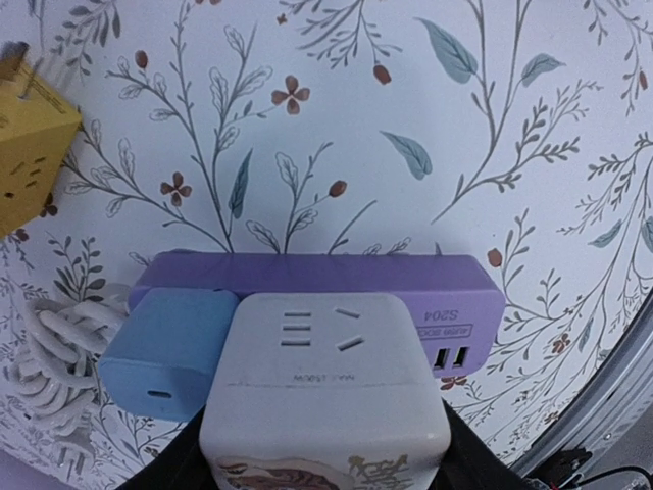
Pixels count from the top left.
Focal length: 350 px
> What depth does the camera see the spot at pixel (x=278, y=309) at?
10.0 centimetres
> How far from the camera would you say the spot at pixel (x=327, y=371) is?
7.6 centimetres
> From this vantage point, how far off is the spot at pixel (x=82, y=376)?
18.1 centimetres
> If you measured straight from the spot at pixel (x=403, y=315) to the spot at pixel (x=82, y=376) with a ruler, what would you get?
21.3 centimetres
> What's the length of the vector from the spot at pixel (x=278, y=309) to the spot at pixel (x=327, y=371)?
2.9 centimetres
